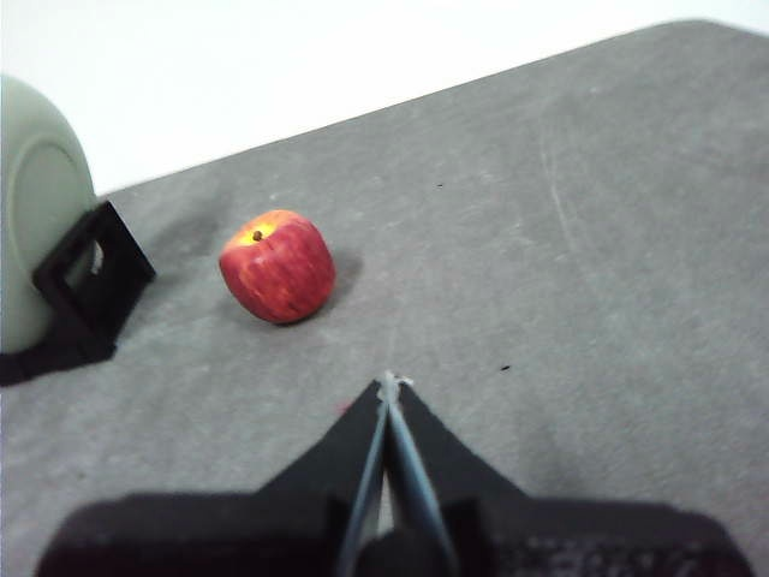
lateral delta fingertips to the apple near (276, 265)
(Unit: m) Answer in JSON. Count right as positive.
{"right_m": -0.07}

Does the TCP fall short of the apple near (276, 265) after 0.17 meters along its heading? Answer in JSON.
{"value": true}

